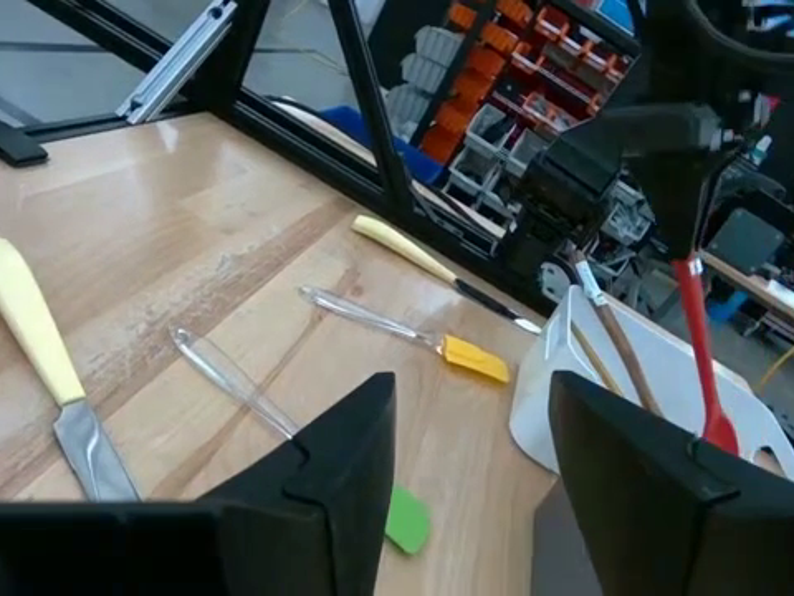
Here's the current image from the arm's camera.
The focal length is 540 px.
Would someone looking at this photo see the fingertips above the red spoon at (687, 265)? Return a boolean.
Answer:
false
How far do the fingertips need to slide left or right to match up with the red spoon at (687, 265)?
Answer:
right: 16.3 cm
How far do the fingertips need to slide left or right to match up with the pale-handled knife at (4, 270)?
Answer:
left: 21.3 cm
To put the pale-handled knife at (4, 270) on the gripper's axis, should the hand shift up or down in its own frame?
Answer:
down
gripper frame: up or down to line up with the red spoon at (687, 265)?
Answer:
down
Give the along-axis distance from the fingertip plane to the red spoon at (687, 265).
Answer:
23.7 cm
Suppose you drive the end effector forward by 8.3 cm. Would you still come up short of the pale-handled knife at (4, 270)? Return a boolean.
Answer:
true
